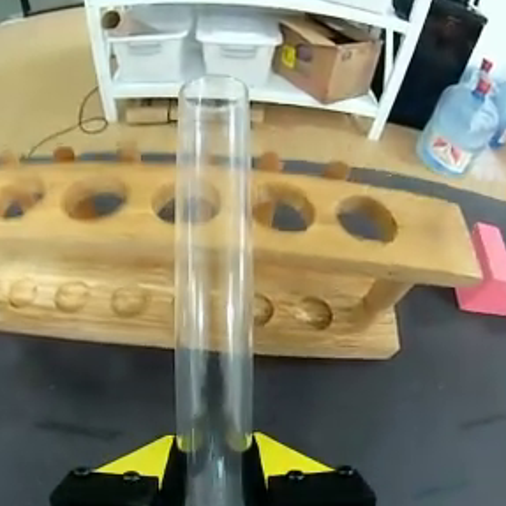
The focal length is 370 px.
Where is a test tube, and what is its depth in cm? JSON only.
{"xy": [212, 157], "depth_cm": 9.8}
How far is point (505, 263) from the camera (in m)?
0.175
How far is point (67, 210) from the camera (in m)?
0.113
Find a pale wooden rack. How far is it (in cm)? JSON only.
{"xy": [60, 245], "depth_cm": 10.8}
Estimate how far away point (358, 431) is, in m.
0.166
